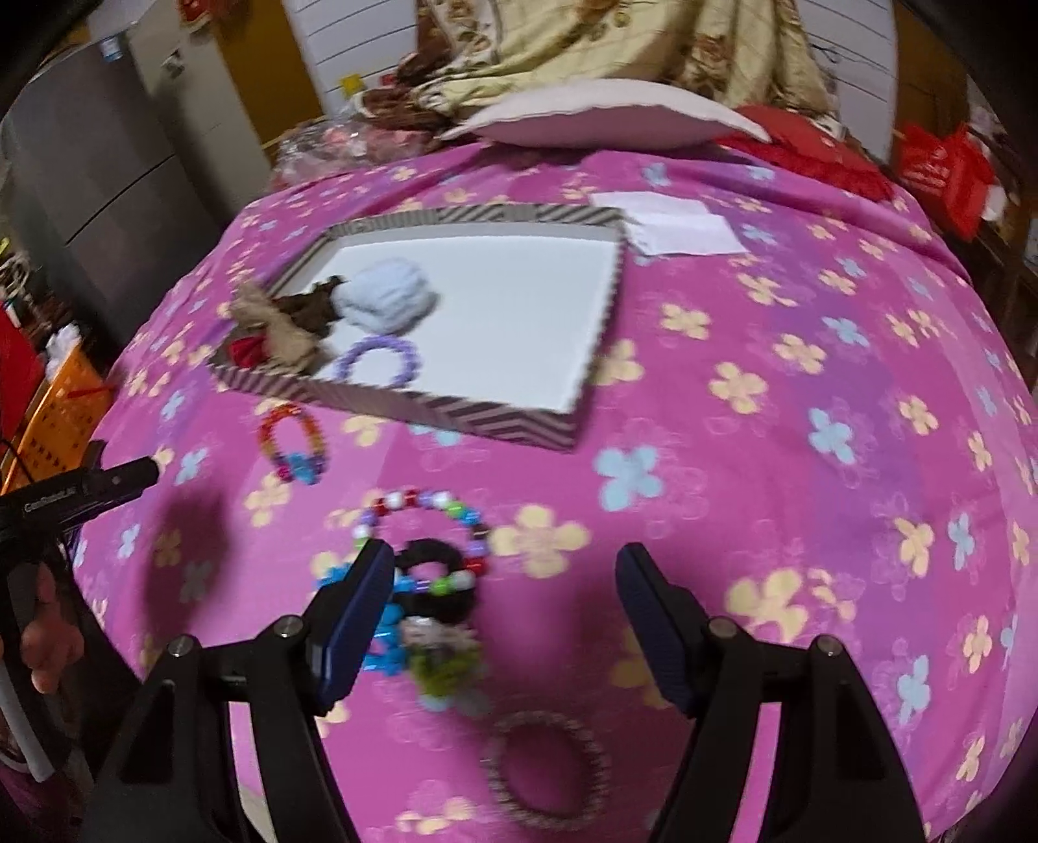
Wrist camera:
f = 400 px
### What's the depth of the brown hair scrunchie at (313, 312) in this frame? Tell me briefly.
I'd estimate 30.3 centimeters.

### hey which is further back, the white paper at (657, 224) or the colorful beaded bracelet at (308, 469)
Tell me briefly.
My answer is the white paper.

